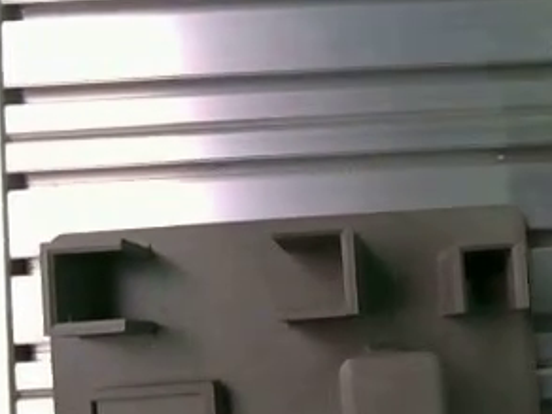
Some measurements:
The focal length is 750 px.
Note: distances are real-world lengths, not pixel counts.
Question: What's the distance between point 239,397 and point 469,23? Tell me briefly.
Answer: The distance is about 20.3 centimeters.

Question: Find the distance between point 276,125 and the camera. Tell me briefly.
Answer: 35.9 centimeters or so.

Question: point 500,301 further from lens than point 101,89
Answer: no

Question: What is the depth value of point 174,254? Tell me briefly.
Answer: The depth is 34.8 centimeters.

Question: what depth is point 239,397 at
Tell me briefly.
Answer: About 33.3 centimeters from the camera.

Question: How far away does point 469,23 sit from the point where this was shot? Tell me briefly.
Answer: It's 35.5 centimeters away.

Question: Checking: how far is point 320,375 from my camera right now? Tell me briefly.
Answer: I'd say 33.0 centimeters.

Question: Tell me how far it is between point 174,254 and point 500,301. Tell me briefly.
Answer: Somewhere around 14.7 centimeters.

